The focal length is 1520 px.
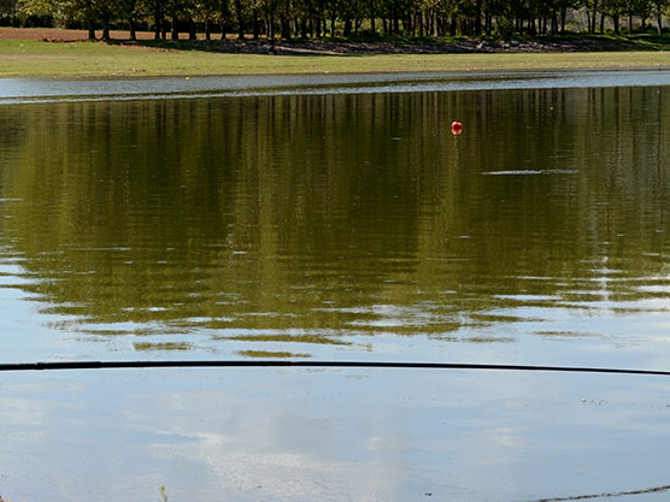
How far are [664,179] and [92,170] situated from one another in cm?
947

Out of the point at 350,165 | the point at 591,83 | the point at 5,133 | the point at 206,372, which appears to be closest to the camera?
the point at 206,372

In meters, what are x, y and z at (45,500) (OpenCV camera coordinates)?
(-1.57, 1.35, 8.28)

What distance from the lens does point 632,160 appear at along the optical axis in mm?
27313

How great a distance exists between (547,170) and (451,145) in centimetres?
519

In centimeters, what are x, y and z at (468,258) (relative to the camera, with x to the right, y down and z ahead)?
(144, 7, 1666)

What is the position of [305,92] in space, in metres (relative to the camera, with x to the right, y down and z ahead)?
(-1.04, -5.62, 53.75)

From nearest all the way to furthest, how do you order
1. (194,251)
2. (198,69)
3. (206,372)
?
(206,372), (194,251), (198,69)

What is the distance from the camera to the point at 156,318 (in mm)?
13201

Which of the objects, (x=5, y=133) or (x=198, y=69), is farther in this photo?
(x=198, y=69)

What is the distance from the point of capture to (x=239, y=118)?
39259mm

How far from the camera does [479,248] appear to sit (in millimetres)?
17328

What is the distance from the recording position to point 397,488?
858 cm

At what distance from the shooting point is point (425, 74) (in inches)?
2803

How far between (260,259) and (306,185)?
714 cm

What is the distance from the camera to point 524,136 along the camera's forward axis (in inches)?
1303

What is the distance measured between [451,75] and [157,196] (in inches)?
1943

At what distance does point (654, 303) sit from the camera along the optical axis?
1408 centimetres

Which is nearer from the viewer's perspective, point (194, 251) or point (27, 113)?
point (194, 251)

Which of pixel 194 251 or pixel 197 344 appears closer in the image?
pixel 197 344

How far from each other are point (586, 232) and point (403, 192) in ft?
15.4

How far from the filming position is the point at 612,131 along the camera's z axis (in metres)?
34.3

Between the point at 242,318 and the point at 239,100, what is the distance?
3545cm
